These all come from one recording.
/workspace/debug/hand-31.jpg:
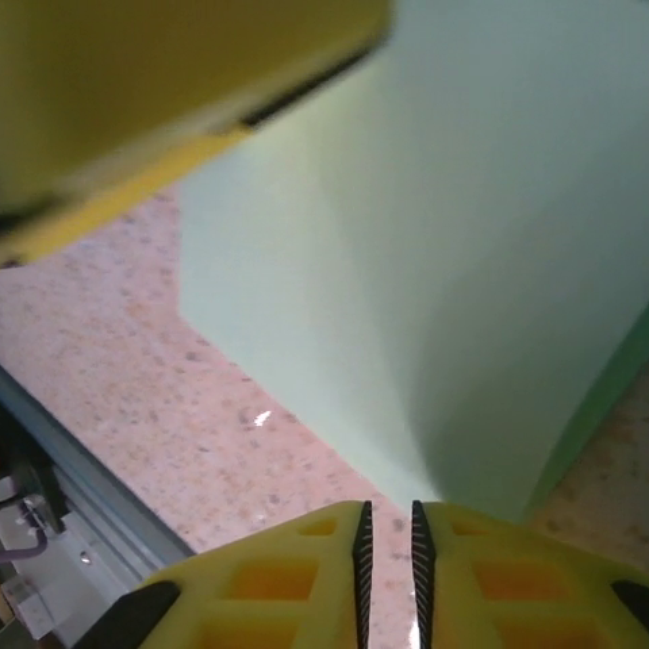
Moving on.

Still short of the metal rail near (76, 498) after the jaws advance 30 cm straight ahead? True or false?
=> false
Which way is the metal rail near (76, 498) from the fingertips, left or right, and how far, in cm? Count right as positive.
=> -19.0
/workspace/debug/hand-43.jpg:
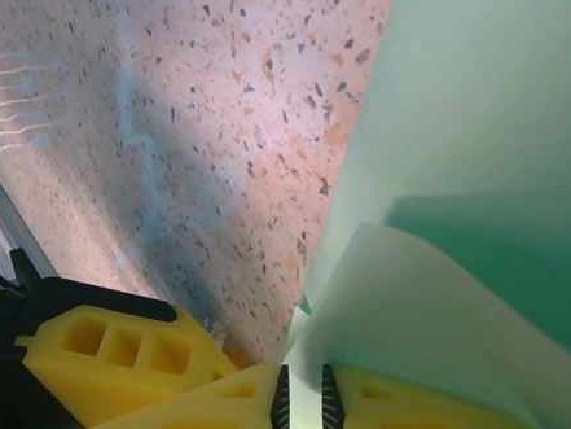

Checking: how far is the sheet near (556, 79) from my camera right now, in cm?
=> 5.7
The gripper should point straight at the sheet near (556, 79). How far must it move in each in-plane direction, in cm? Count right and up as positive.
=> 2.8, 5.9
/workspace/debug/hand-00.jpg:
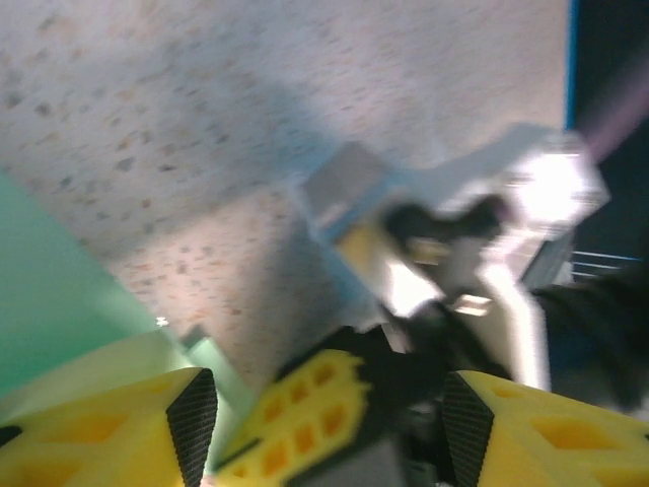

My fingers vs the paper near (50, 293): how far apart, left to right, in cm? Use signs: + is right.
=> -7.0
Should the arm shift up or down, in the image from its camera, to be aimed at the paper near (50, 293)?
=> up
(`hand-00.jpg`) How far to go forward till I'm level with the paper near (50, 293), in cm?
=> 1.2
